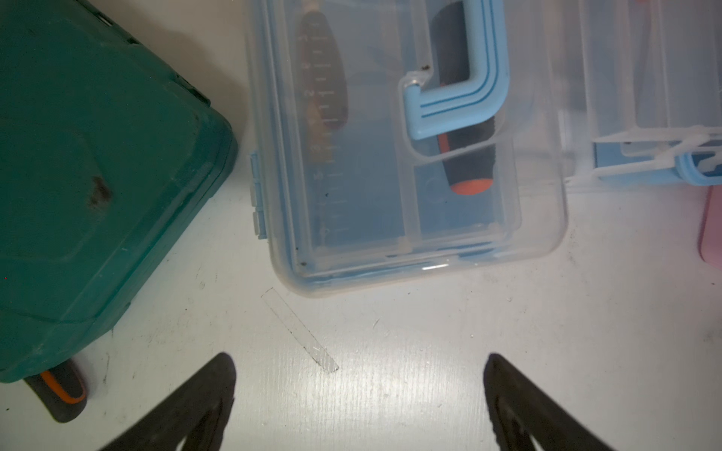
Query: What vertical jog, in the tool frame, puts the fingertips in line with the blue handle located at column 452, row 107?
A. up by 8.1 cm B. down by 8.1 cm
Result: A.
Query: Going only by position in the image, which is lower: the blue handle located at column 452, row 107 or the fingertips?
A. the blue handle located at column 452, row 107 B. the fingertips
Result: B.
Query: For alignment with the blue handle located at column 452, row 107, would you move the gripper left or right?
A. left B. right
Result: B.
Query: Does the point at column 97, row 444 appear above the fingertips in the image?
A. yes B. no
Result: B.
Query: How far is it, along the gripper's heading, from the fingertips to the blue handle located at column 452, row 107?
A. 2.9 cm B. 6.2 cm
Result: B.
